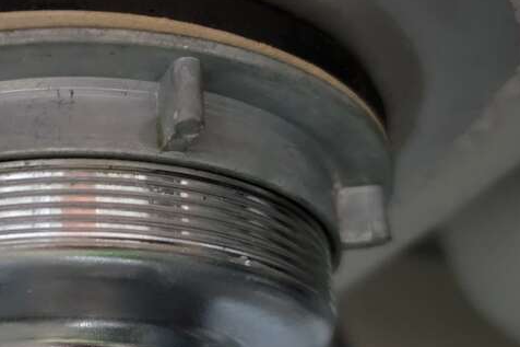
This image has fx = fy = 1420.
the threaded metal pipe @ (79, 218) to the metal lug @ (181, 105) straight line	2.5cm
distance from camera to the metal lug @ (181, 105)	23.7cm
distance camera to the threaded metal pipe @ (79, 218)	23.7cm
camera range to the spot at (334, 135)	26.3cm
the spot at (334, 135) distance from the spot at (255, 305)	3.6cm
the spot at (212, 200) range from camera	24.7cm
